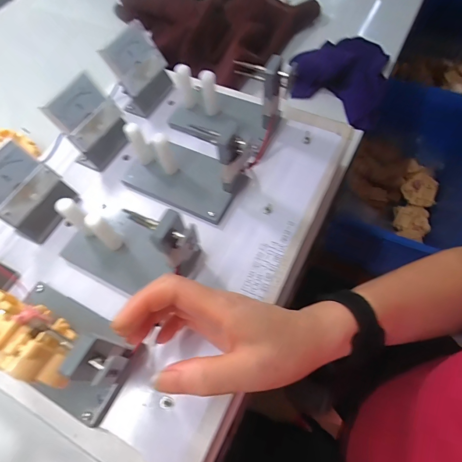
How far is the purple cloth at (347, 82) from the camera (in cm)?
52.1
